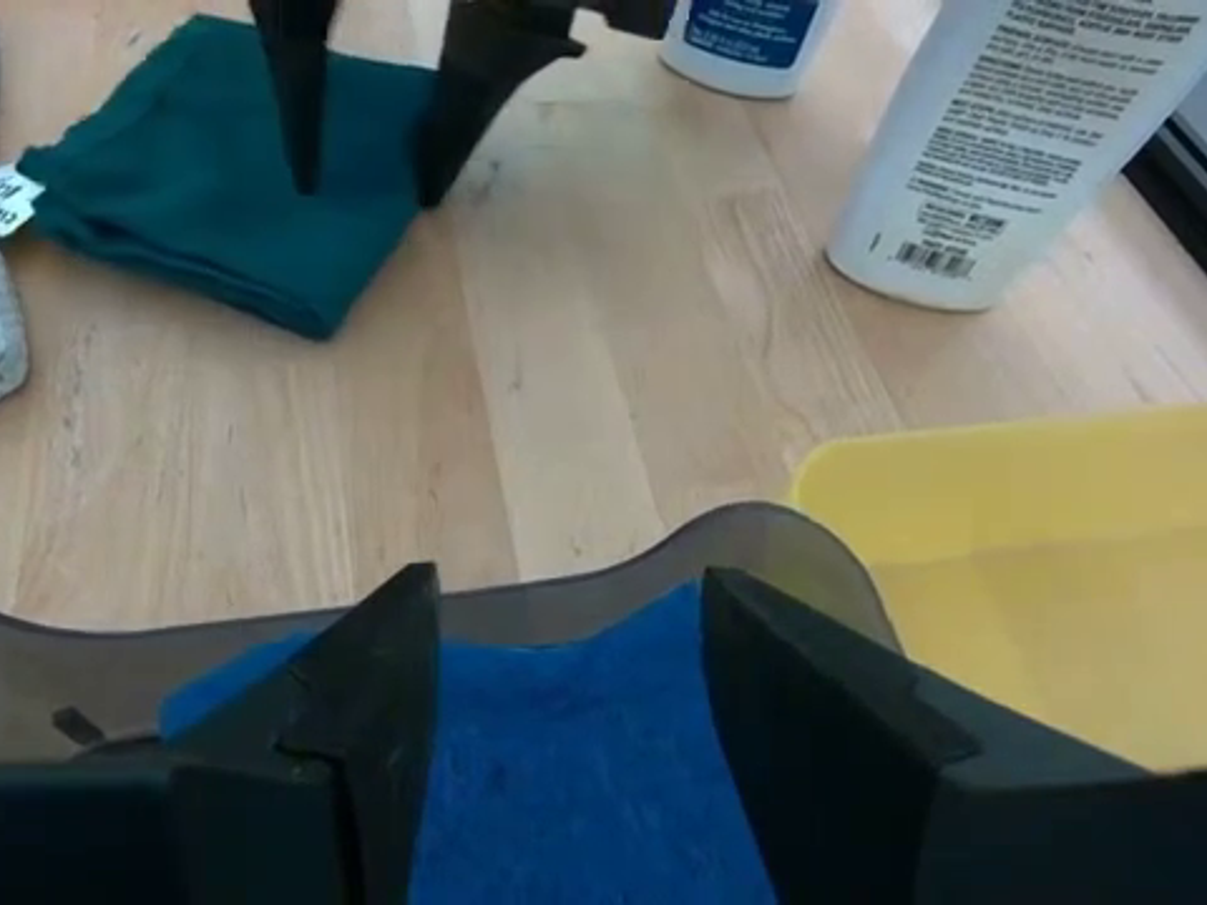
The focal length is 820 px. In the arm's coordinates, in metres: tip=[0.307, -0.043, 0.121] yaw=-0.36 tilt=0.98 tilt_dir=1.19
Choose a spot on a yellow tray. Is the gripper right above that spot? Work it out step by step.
Yellow tray: pixel (1072, 544)
Where the gripper would land: (510, 806)
Offset right in the picture ≈ 0.178 m
Offset up in the picture ≈ 0.080 m
Picture right, in the arm's axes = (cos(yaw), sin(yaw)) = (cos(-0.36), sin(-0.36)) = (0.936, -0.352)
Picture up, in the arm's axes = (-sin(yaw), cos(yaw)) = (0.352, 0.936)
Move = offset right × picture right + offset up × picture up = 0.178 × (0.936, -0.352) + 0.080 × (0.352, 0.936) = (0.195, 0.012) m
Target = tip + move = (0.307, -0.043) + (0.195, 0.012) = (0.502, -0.031) m
Distance to move = √(0.195² + 0.012²) = 0.195 m
Lined up (within 0.02 m)? 0.195 ≥ 0.02, so no
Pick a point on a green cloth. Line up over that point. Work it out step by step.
Green cloth: pixel (172, 202)
Where the gripper would land: (510, 806)
Offset right in the picture ≈ -0.118 m
Offset up in the picture ≈ 0.184 m
Picture right, in the arm's axes = (cos(yaw), sin(yaw)) = (cos(-0.36), sin(-0.36)) = (0.936, -0.352)
Picture up, in the arm's axes = (-sin(yaw), cos(yaw)) = (0.352, 0.936)
Move = offset right × picture right + offset up × picture up = -0.118 × (0.936, -0.352) + 0.184 × (0.352, 0.936) = (-0.046, 0.214) m
Target = tip + move = (0.307, -0.043) + (-0.046, 0.214) = (0.261, 0.171) m
Distance to move = √((-0.046)² + 0.214²) = 0.219 m
Lined up already (within 0.02 m)? 0.219 ≥ 0.02, so no
